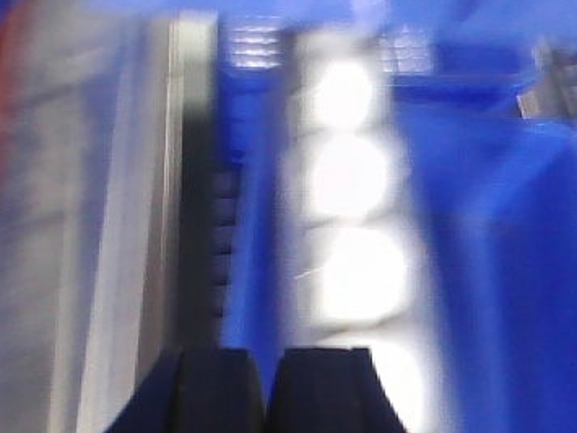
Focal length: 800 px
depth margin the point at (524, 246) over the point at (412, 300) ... 39.0 centimeters
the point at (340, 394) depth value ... 10.5 centimeters
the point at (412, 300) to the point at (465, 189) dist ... 36.3 centimeters
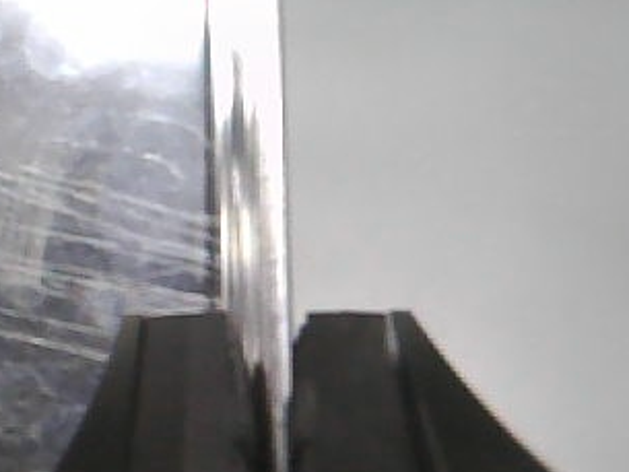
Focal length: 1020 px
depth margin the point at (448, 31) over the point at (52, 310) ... 107.4 centimeters
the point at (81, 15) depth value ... 18.8 centimeters
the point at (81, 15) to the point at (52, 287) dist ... 5.2 centimeters
